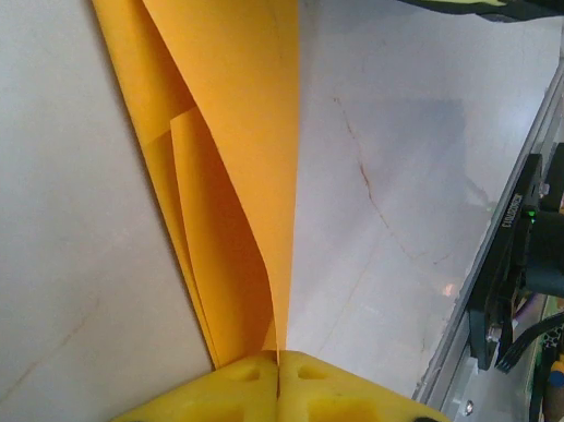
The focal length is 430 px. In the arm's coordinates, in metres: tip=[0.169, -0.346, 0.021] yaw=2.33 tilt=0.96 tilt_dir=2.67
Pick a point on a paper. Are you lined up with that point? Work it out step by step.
Paper: pixel (200, 27)
Where the gripper would land if it went straight down: (256, 365)
Gap right in the image: about -0.019 m
Gap up in the image: about 0.069 m
Image right, in the arm's axes = (cos(yaw), sin(yaw)) = (cos(2.33), sin(2.33)) = (-0.688, 0.725)
Image up, in the arm's axes = (-sin(yaw), cos(yaw)) = (-0.725, -0.688)
Move = gap right * image right + gap up * image up = -0.019 * (-0.688, 0.725) + 0.069 * (-0.725, -0.688) = (-0.037, -0.061) m
Target = tip + move = (0.169, -0.346) + (-0.037, -0.061) = (0.132, -0.407) m
Length of the move = sqrt((-0.037)^2 + (-0.061)^2) = 0.071 m
Lined up (within 0.02 m)? 0.071 >= 0.02, so no
